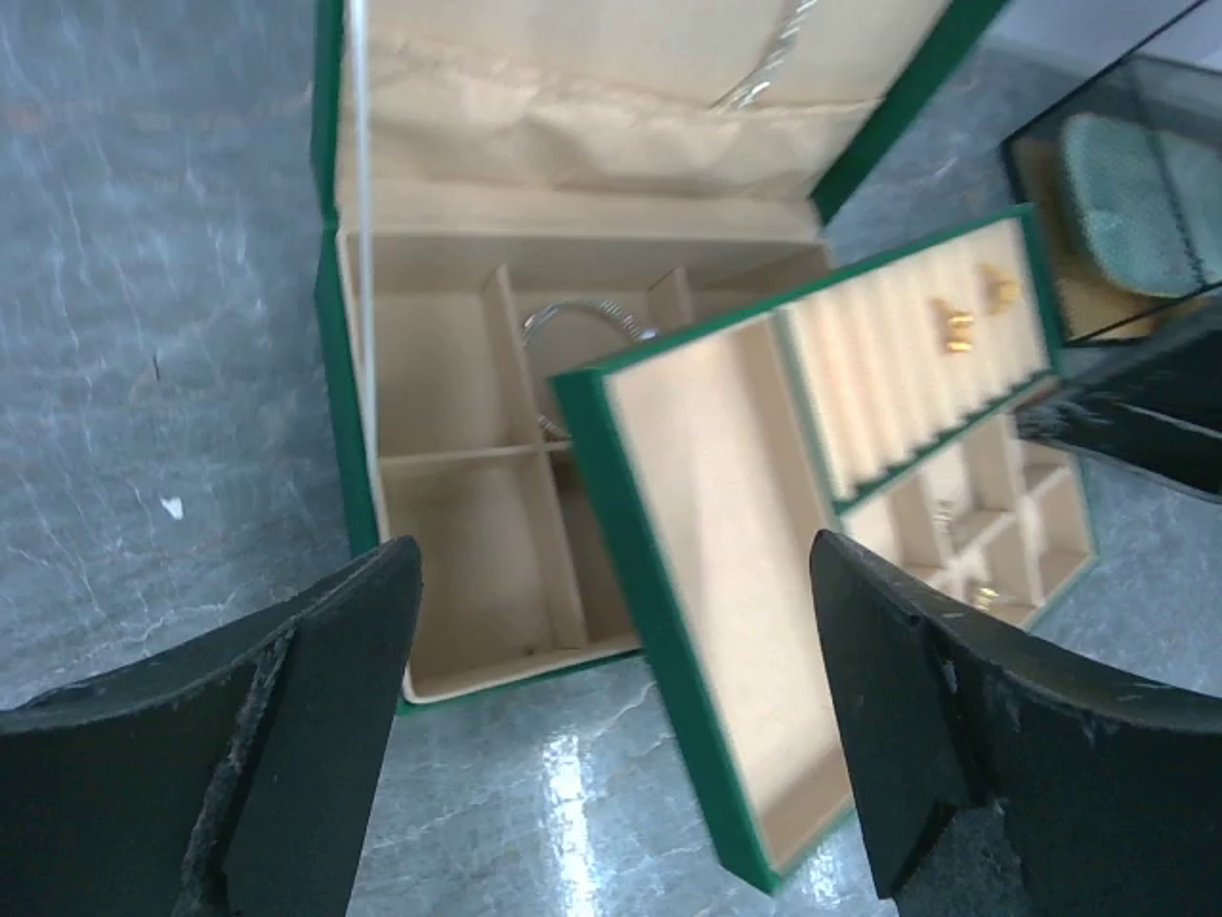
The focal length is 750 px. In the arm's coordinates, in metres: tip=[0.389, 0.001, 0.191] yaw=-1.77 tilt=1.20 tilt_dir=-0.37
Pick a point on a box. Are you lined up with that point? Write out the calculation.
Box: pixel (770, 425)
Where the gripper would land if lowered straight down: (449, 620)
Offset right in the image: about 0.066 m
Offset up in the image: about 0.048 m
Image right, in the arm's axes = (cos(yaw), sin(yaw)) = (cos(-1.77), sin(-1.77)) = (-0.198, -0.980)
Image up, in the arm's axes = (-sin(yaw), cos(yaw)) = (0.980, -0.198)
Move = offset right * image right + offset up * image up = 0.066 * (-0.198, -0.980) + 0.048 * (0.980, -0.198) = (0.034, -0.074) m
New position = tip + move = (0.389, 0.001) + (0.034, -0.074) = (0.423, -0.073) m
Distance to move = sqrt(0.034^2 + (-0.074)^2) = 0.081 m
Lined up (within 0.02 m)? 0.081 >= 0.02, so no
